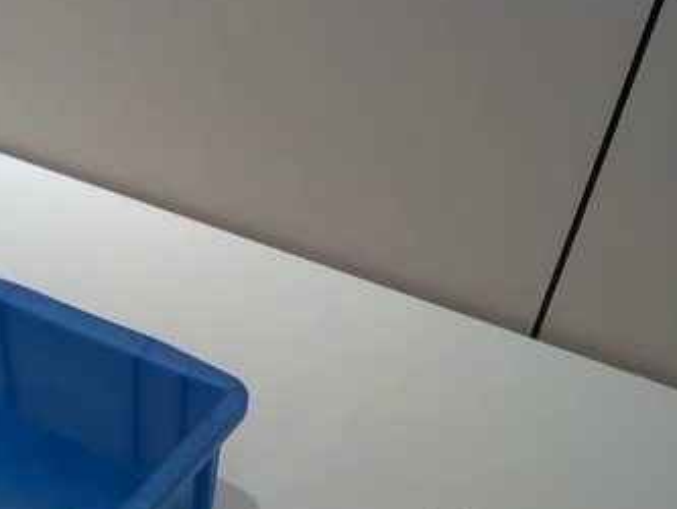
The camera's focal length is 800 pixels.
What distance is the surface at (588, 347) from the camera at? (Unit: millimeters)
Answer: 500 mm
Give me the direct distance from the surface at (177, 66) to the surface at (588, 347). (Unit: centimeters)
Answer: 31.5 cm
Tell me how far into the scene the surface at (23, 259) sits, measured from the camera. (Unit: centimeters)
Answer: 49.5 cm
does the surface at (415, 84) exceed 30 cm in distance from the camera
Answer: yes
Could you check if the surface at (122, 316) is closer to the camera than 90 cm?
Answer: yes
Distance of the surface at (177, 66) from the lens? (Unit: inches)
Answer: 21.0 in
